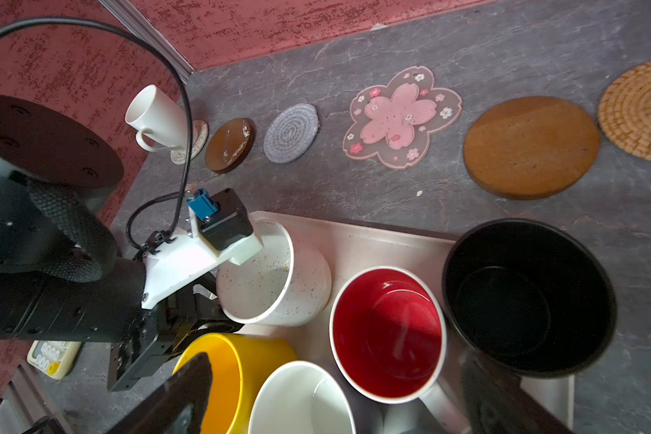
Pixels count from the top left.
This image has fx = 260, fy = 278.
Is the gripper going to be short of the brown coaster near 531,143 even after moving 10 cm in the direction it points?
Yes

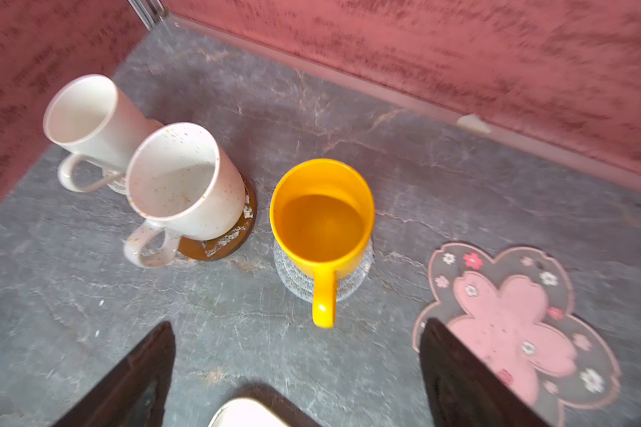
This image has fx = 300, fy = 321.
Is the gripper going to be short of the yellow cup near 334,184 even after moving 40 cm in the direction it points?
No

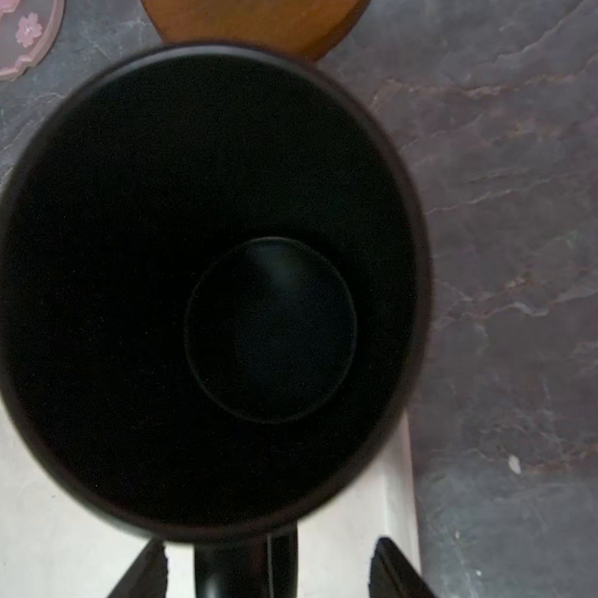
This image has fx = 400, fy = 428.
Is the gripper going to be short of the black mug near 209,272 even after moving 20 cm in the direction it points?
No

